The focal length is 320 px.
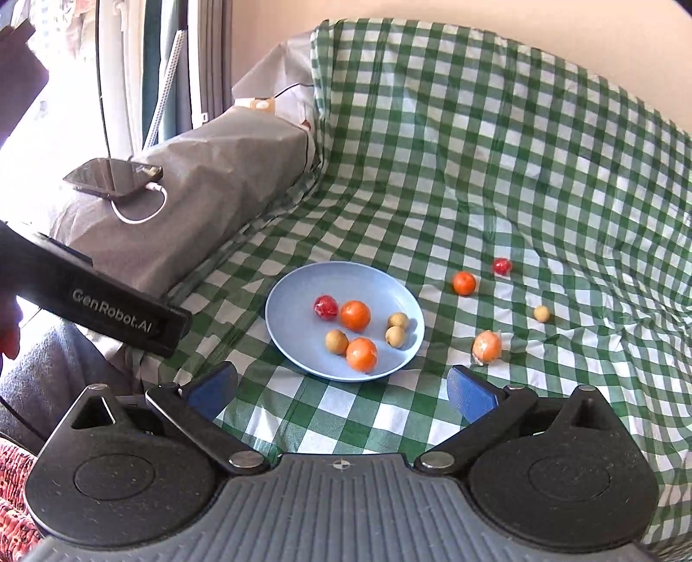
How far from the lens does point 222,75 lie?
34.46 inches

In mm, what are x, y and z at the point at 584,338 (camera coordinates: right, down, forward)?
(400, 81, 430)

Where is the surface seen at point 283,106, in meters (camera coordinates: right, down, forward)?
(-0.141, -0.418, 0.645)

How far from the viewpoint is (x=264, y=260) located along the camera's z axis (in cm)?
48.7

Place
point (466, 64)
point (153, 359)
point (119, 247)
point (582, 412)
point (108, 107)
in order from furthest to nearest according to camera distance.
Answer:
point (108, 107)
point (466, 64)
point (153, 359)
point (119, 247)
point (582, 412)

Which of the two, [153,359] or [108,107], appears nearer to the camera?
[153,359]

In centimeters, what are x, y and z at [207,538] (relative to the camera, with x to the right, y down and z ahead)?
(-2.1, 3.7, 3.4)

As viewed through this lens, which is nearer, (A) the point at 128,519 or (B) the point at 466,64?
(A) the point at 128,519

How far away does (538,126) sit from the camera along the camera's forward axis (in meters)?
0.55

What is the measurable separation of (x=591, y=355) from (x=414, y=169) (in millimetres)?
506

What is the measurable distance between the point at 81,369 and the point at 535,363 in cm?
56.5

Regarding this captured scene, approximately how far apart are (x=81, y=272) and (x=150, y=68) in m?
0.98

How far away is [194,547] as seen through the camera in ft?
0.10

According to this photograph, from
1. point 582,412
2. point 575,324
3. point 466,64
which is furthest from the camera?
point 466,64

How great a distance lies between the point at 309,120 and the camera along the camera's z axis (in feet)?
2.02

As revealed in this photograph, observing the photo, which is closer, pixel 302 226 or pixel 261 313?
pixel 261 313

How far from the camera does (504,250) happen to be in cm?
57.1

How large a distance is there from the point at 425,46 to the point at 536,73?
25.6 centimetres

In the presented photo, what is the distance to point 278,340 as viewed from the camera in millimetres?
360

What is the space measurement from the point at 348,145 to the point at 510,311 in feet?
1.62

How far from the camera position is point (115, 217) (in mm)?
295

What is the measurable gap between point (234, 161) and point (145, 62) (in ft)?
2.23

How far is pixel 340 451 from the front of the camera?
0.29 m
